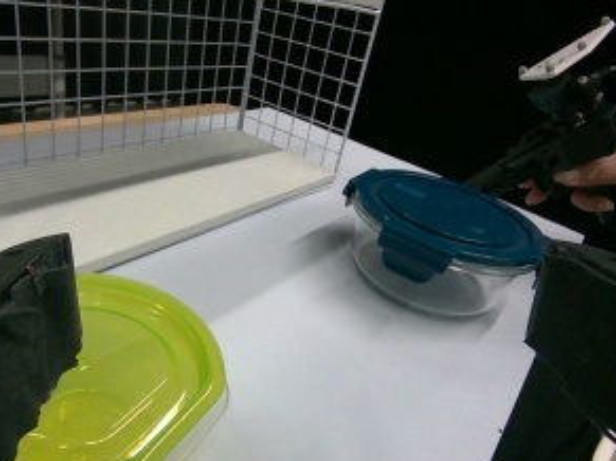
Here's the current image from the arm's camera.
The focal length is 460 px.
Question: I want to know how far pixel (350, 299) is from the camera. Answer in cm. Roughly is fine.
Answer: 35 cm

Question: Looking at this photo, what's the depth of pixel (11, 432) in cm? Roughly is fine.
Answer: 6 cm

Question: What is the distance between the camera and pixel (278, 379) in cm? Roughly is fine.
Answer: 26 cm

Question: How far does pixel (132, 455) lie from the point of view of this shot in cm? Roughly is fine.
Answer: 14 cm

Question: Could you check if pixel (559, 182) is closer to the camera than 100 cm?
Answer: yes

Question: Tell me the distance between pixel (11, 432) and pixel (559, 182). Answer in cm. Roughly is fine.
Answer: 46 cm

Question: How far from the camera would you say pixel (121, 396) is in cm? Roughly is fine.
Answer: 16 cm

